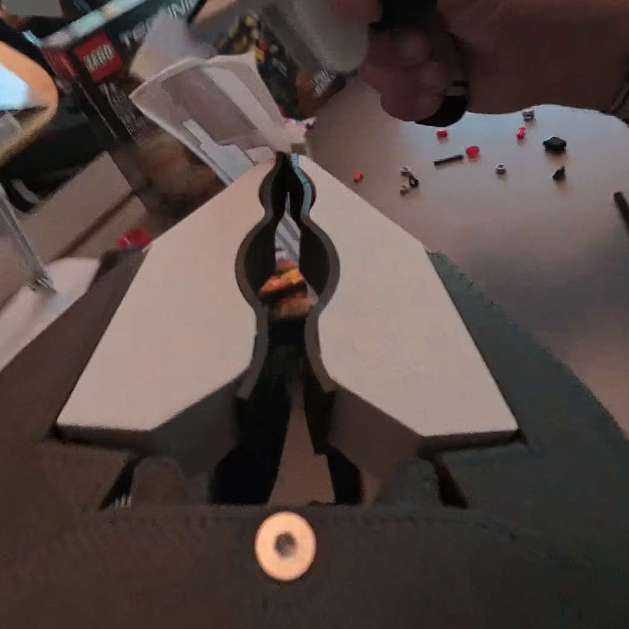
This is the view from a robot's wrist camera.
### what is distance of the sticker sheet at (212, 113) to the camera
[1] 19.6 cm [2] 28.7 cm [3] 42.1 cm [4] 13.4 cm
4

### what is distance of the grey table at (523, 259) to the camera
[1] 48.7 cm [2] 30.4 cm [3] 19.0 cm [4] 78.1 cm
2

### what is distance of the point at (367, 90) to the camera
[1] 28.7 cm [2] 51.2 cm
2

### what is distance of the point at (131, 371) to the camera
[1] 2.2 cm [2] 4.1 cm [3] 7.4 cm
3

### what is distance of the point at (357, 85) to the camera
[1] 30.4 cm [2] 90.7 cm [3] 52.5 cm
3

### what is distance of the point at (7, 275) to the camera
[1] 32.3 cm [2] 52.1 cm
2

